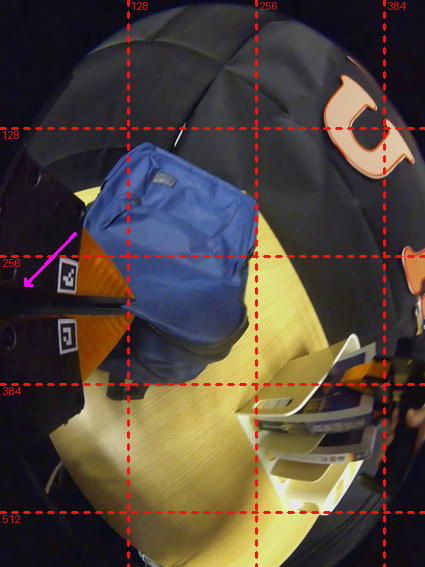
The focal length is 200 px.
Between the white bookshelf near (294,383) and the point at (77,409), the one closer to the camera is the point at (77,409).
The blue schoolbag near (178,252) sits 28.3 centimeters from the camera.
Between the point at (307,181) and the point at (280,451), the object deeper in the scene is the point at (307,181).
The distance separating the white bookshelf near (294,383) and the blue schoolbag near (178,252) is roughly 29.7 centimeters.
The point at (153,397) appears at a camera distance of 23.2 centimeters.
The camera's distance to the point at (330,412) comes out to 16.8 centimeters.
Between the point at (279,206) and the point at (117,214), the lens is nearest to the point at (117,214).
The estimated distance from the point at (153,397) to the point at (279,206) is 63.4 centimeters.
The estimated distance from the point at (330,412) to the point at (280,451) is 12.1 centimeters.
